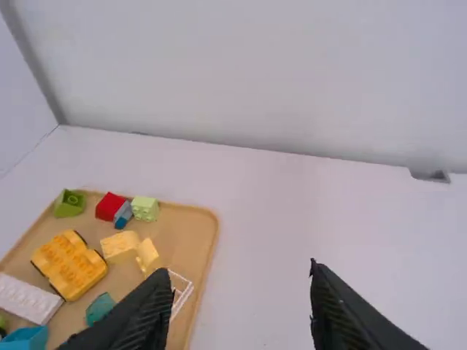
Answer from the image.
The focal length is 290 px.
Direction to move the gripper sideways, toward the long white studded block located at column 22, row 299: left.
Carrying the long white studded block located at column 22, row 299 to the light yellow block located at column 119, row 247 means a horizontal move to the right in the frame.
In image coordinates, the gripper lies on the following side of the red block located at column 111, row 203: right.
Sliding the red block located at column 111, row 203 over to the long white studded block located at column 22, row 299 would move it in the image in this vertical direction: down.
